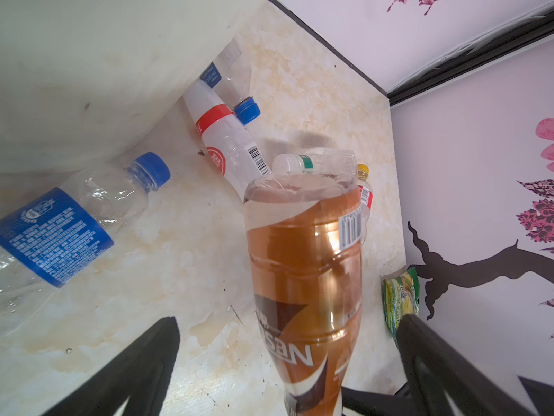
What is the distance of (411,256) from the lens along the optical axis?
678mm

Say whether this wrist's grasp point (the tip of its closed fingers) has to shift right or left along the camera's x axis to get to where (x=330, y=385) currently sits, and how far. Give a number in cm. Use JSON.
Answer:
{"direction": "right", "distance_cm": 2.5}

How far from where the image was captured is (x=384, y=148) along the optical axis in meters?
0.620

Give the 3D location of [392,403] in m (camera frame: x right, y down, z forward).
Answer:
(0.081, 0.127, 0.163)

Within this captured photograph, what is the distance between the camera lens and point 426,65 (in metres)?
0.627

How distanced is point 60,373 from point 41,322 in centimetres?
4.1

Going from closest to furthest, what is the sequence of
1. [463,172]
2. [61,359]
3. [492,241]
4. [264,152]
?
[61,359]
[264,152]
[492,241]
[463,172]

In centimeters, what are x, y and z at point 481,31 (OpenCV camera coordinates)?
(50.0, -40.3, 52.9)

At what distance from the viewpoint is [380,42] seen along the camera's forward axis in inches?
21.54

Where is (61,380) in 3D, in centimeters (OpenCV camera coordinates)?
(-17.1, 12.8, 19.7)

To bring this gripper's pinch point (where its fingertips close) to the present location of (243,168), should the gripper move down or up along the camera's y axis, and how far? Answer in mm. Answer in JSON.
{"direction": "up", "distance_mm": 89}

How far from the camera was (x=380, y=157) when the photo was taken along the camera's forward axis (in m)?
0.595

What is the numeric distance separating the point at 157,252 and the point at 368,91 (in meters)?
0.610

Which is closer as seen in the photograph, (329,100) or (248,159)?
(248,159)

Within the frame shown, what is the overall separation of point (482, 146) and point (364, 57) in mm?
368

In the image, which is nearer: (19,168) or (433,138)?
(19,168)

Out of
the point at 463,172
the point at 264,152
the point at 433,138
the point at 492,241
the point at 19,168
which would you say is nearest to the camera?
the point at 19,168

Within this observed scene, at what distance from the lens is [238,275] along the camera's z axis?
0.303 m

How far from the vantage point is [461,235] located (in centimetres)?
58.5

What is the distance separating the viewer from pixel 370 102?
596 mm

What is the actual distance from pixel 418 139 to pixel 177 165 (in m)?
0.691

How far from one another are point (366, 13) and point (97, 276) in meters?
0.630

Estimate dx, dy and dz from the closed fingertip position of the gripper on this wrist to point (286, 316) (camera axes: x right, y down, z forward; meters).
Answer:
(0.001, -0.005, 0.003)

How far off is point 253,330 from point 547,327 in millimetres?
613

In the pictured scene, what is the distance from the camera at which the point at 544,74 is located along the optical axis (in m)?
0.477

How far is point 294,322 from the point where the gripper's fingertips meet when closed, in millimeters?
6

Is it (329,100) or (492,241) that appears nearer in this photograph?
(329,100)
